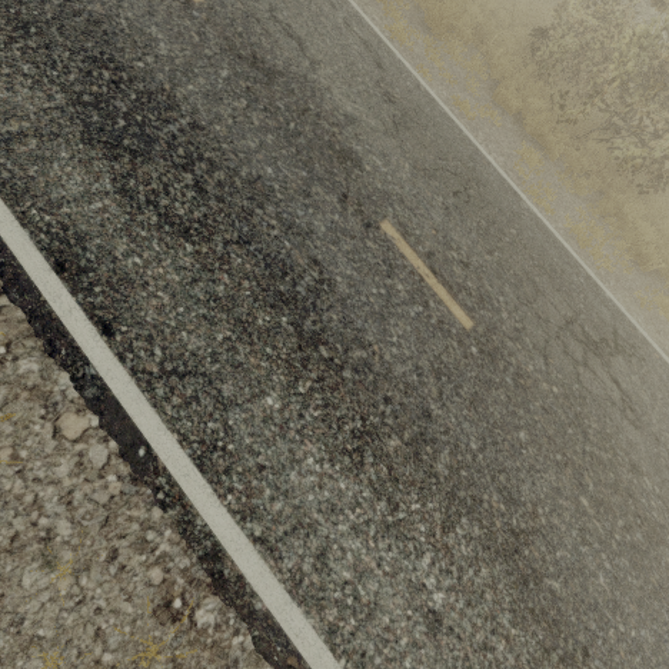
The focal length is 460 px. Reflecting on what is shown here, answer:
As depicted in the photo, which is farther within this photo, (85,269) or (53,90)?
(53,90)

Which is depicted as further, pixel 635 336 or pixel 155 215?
pixel 635 336

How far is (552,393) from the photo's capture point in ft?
19.3

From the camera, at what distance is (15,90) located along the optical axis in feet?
14.6

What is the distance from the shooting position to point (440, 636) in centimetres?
407

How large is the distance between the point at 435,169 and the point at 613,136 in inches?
288

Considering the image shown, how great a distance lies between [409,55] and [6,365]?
28.8 feet

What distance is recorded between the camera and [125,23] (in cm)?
539

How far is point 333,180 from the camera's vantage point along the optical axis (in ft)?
19.0

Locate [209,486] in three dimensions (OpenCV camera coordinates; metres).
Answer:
(-0.99, 1.20, 3.81)

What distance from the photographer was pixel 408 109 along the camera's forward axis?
7.47 metres

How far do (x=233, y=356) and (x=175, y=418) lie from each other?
2.40ft

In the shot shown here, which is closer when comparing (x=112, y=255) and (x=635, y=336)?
(x=112, y=255)

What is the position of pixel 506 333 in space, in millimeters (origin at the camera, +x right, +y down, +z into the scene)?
(2299, -23, 6009)

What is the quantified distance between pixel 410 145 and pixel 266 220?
10.7 ft

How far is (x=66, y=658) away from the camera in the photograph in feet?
10.5

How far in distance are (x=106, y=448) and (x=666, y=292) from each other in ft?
34.6

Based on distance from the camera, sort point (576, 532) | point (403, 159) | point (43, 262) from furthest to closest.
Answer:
point (403, 159)
point (576, 532)
point (43, 262)

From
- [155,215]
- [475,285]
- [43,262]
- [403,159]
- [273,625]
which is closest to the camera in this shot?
[273,625]

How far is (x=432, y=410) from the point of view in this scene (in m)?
4.95

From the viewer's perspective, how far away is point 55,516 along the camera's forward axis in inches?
136

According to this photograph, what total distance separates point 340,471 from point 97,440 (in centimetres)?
202

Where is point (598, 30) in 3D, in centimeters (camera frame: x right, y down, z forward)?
(619, -714, 996)
